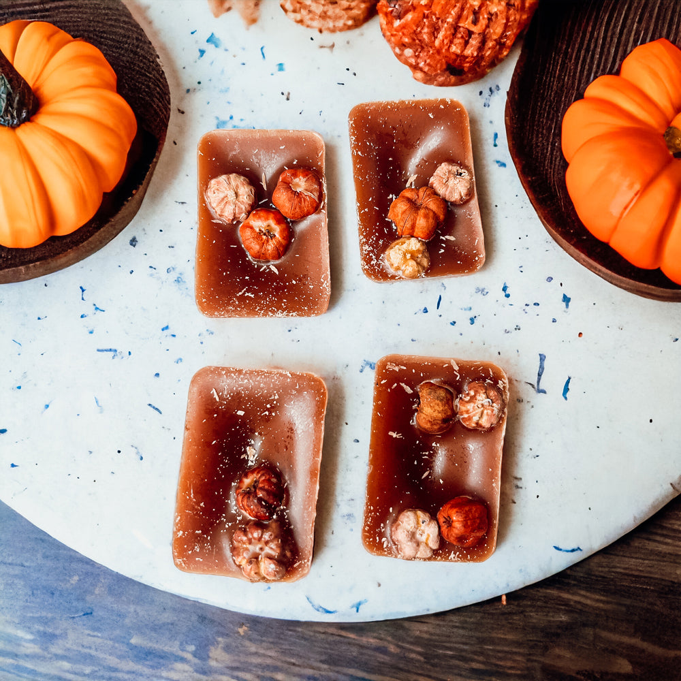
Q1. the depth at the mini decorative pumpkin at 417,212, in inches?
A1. 9.2

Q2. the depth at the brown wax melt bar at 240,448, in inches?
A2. 9.3

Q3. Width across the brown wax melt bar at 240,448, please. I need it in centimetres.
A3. 4.4

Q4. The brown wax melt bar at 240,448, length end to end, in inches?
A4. 2.6

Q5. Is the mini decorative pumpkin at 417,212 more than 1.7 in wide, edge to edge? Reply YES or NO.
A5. NO

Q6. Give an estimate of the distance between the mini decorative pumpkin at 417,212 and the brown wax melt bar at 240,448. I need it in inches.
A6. 3.7

